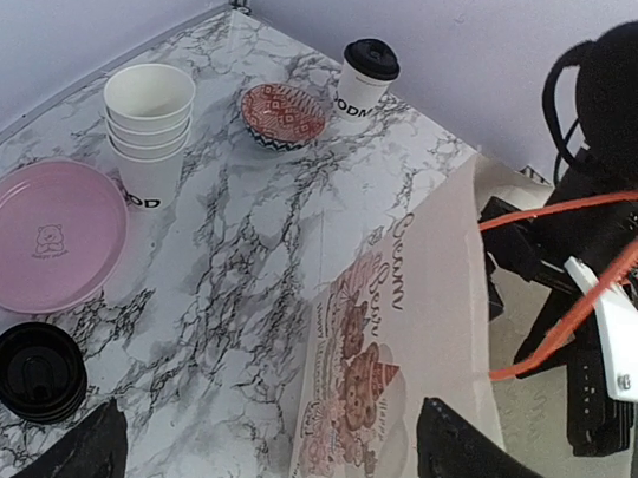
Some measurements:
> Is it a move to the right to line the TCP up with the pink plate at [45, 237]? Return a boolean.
False
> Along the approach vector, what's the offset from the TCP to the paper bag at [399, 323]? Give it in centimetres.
10.6 centimetres from the fingertips.
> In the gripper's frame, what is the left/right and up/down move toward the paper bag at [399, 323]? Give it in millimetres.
The sideways and vertical offset from the gripper's axis to the paper bag at [399, 323] is 74 millimetres to the right and 55 millimetres down.
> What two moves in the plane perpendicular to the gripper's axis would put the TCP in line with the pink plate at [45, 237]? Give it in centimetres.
Move the gripper 25.8 centimetres to the left and 10.4 centimetres down.
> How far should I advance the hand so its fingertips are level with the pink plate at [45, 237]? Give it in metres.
Around 0.303 metres to go.
